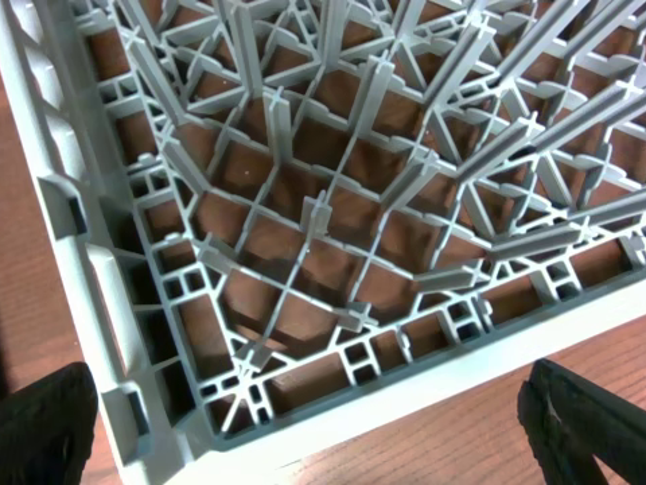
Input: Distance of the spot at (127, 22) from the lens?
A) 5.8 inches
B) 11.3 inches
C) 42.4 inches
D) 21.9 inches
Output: B)
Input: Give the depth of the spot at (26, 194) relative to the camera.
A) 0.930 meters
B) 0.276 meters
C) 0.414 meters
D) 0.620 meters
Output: B)
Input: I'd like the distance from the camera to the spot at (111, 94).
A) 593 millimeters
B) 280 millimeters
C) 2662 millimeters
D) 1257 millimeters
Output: B)
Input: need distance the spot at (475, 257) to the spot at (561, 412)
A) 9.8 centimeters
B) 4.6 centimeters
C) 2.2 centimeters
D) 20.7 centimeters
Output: D)
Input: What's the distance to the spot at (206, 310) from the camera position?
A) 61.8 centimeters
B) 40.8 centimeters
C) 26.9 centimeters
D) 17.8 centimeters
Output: C)
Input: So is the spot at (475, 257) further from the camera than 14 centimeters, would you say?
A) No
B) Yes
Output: B)
